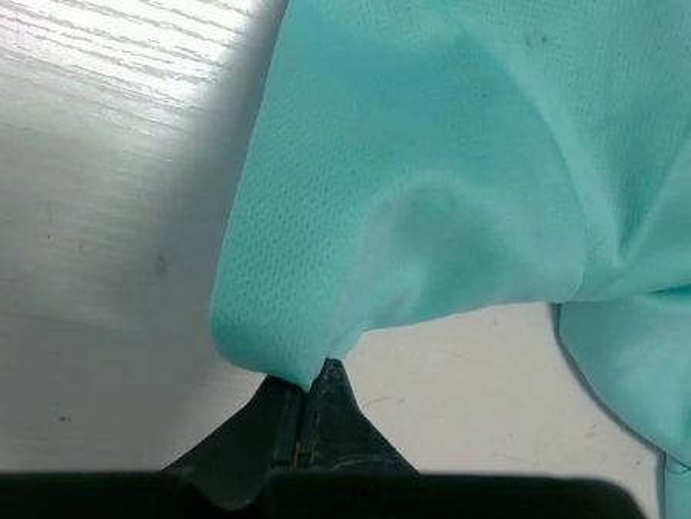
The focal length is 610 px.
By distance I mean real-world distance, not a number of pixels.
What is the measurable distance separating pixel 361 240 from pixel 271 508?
11.0cm

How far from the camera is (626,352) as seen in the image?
23.4cm

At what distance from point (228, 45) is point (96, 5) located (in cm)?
3.3

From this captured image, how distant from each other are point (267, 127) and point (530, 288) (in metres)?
0.096

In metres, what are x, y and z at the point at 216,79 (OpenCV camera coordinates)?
(-0.034, -0.047, 0.164)

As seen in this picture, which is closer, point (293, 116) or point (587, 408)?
point (293, 116)

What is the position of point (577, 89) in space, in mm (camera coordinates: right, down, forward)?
(70, -51, 187)

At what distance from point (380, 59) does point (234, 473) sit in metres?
0.122

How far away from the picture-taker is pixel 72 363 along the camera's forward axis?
16.5cm

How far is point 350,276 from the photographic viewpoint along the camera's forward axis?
0.469ft

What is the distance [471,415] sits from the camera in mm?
231

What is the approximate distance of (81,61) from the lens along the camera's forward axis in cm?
15.0

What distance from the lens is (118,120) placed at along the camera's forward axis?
0.514 ft

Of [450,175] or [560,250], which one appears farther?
[560,250]

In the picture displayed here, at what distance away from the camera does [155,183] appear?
16.3 cm

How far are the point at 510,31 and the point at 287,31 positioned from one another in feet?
0.215

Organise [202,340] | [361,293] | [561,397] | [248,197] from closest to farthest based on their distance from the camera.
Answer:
[248,197] < [361,293] < [202,340] < [561,397]

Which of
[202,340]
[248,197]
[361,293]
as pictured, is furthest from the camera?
[202,340]

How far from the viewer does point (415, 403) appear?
0.218m

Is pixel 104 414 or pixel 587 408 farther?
pixel 587 408

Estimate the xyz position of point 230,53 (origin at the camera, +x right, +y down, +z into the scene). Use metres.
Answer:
(-0.031, -0.054, 0.164)

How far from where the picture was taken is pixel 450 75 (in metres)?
0.174

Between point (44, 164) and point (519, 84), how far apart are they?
13.2 centimetres
